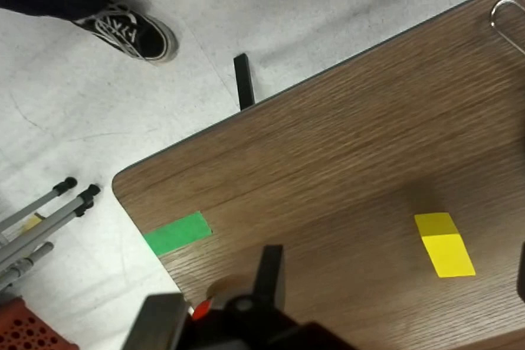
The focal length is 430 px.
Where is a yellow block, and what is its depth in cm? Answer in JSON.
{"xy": [440, 235], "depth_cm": 32.1}
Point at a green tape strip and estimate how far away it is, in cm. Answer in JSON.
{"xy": [186, 231], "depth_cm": 37.6}
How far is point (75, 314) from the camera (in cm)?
129.5
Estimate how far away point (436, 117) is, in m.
0.33
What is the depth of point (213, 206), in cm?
36.6
